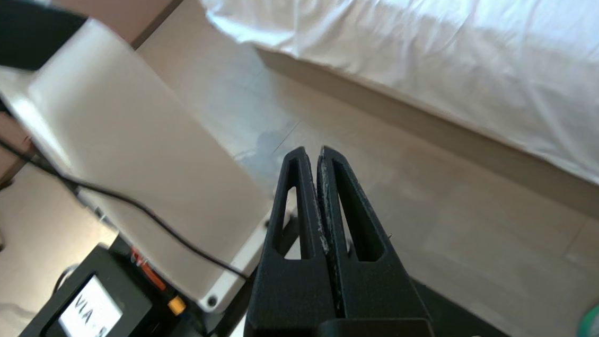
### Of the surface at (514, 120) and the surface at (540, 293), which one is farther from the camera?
The surface at (540, 293).

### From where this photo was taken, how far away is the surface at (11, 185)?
Around 1814 millimetres.

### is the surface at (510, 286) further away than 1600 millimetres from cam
No.

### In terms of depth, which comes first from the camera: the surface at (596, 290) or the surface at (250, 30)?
The surface at (596, 290).

